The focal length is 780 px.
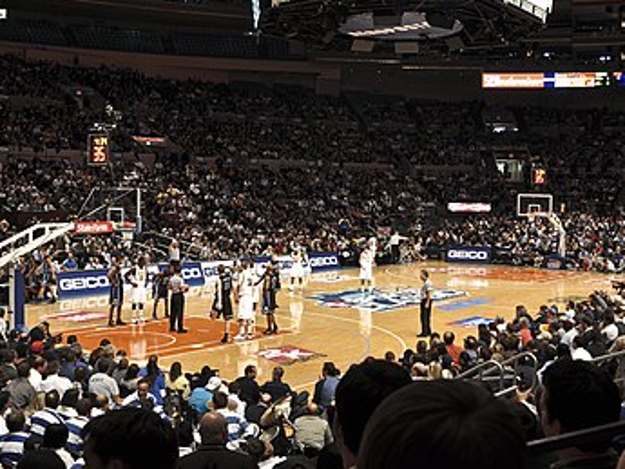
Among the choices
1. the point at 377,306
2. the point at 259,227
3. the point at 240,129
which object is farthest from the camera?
the point at 240,129

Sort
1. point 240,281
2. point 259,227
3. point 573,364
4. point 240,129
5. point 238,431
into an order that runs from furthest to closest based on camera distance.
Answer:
point 240,129 → point 259,227 → point 240,281 → point 238,431 → point 573,364

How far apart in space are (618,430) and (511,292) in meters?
25.7

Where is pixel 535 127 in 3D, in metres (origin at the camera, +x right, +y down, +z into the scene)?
(15.04, -7.21, 51.53)

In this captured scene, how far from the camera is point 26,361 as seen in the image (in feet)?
36.4

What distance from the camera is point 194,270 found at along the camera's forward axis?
28942mm

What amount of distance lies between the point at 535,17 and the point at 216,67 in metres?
32.7

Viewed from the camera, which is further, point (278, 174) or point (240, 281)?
point (278, 174)

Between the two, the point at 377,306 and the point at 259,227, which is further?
the point at 259,227

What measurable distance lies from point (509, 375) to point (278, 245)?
22291 millimetres

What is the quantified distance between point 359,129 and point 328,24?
3158cm

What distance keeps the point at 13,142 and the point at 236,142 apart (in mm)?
12466

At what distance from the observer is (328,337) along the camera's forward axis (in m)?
19.9

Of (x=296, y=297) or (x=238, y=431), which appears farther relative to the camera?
(x=296, y=297)

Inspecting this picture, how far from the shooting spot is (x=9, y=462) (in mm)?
7558

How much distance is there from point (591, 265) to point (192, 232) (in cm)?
1814

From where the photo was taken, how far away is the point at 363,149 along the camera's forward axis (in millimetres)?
47056

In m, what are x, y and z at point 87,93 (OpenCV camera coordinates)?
(-11.87, -7.51, 41.53)

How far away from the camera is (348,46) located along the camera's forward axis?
21086 millimetres

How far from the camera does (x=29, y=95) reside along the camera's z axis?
39099mm

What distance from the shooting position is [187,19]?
43.7 meters

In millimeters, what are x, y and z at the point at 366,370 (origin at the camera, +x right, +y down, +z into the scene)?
(226, 558, 3224)

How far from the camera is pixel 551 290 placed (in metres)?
28.2
